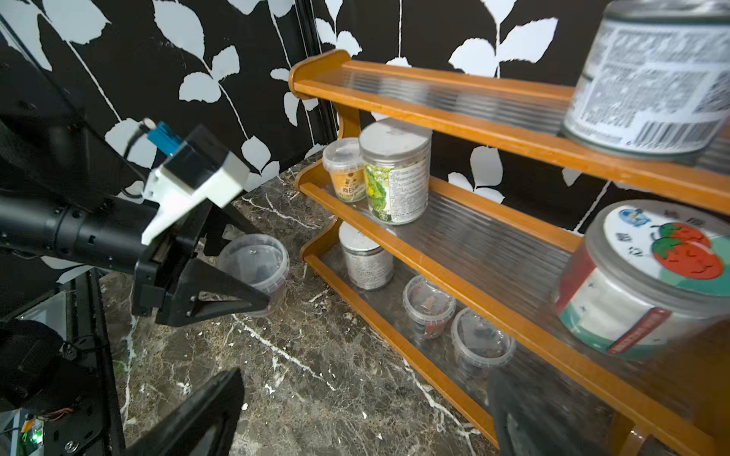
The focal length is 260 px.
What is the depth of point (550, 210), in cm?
50.3
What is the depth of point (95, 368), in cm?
41.8
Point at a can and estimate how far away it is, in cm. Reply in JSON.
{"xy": [645, 279], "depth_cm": 15.8}
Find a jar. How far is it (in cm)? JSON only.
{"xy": [394, 141], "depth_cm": 28.6}
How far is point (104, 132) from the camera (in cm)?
52.7
